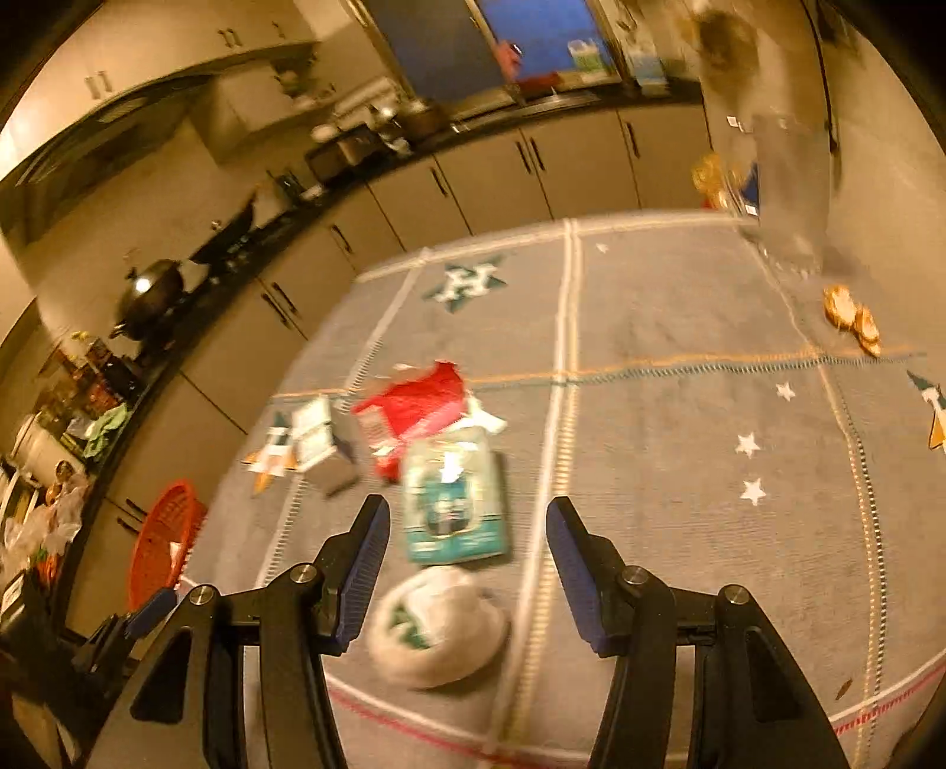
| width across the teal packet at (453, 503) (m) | 0.06 |
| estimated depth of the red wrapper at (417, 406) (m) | 0.27 |
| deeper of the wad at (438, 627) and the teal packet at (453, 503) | teal packet |
